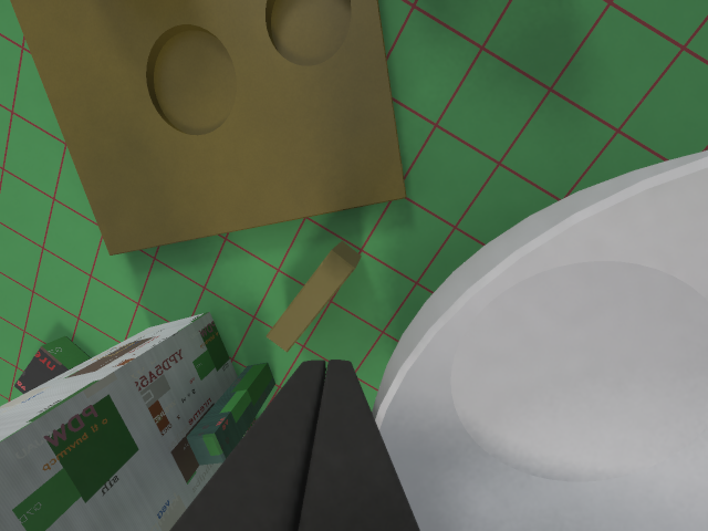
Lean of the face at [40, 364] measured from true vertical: 90 deg
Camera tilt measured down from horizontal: 75 deg
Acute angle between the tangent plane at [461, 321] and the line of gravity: 54 deg
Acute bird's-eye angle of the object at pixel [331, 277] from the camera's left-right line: 52 deg
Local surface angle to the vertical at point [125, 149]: 90 deg
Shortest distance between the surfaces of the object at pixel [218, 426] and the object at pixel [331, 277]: 3.3 cm
